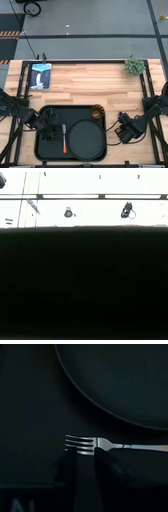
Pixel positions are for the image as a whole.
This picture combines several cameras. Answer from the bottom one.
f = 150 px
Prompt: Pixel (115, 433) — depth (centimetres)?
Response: Approx. 19.3 cm

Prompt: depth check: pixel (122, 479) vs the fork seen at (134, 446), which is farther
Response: The fork seen at (134, 446)

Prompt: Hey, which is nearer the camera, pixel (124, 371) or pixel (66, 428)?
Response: Pixel (66, 428)

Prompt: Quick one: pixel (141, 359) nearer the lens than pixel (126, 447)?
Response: No

